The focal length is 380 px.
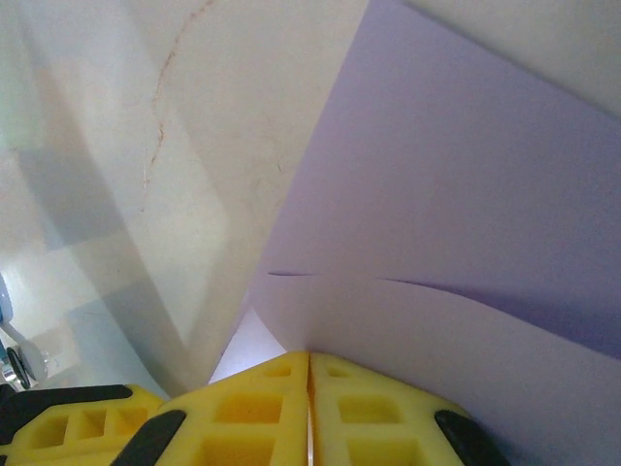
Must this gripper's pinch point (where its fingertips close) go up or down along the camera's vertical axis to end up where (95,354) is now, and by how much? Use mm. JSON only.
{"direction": "down", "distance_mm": 35}

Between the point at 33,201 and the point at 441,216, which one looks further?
the point at 33,201

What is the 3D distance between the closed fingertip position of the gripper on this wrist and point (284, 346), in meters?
0.010

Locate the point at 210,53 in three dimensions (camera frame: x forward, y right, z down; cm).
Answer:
(8.3, -2.2, -3.9)

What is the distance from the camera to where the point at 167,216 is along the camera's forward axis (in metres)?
0.116

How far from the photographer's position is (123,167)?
4.87 inches

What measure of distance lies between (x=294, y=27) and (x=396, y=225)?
0.040m

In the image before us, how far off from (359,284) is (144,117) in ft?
0.254

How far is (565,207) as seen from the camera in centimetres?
5.1

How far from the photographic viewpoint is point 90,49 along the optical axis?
0.372 feet

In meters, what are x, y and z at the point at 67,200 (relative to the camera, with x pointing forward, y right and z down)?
(0.165, -0.105, -0.014)

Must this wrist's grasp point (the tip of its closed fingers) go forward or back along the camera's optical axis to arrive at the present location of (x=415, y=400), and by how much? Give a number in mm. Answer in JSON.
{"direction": "back", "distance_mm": 26}

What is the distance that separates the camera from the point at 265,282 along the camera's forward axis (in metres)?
0.096

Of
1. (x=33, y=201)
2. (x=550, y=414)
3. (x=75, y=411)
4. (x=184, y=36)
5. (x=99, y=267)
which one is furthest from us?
(x=33, y=201)

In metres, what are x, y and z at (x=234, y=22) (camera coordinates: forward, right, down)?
(0.076, -0.015, -0.042)

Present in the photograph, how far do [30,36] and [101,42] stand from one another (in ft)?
0.168

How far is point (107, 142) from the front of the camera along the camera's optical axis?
12.5cm

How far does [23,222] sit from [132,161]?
0.150m

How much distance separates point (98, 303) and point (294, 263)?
13.8cm

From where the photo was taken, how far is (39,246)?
8.45 inches

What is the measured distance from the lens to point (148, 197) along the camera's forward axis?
119 millimetres

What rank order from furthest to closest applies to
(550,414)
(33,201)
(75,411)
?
(33,201)
(75,411)
(550,414)

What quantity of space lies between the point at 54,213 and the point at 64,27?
0.307ft

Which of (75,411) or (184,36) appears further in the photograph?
(75,411)

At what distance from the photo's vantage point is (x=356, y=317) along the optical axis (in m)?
0.081

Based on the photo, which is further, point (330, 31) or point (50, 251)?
point (50, 251)

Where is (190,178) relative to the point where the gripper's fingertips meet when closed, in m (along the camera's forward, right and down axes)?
(0.008, -0.033, -0.048)
